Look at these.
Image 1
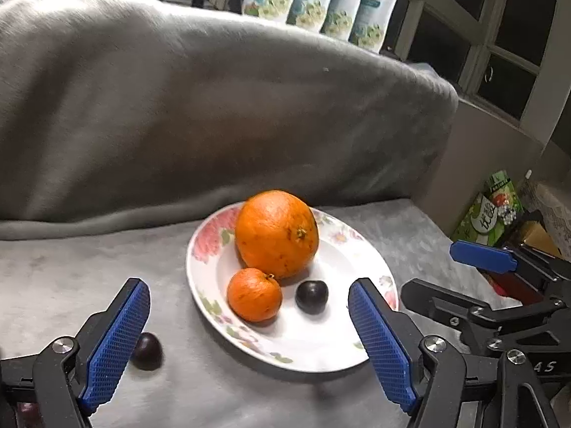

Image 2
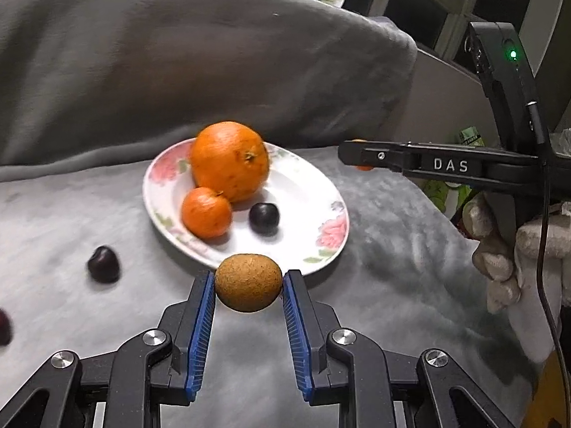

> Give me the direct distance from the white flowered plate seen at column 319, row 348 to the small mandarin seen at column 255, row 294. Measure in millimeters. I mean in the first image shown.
Approx. 64mm
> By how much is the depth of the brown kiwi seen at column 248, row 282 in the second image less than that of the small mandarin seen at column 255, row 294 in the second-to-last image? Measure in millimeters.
94mm
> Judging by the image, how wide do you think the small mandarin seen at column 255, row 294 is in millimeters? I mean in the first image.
Approx. 41mm
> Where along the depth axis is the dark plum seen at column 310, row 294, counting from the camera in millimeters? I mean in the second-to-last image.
Approx. 235mm
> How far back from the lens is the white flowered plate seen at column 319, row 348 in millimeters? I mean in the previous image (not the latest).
Approx. 204mm
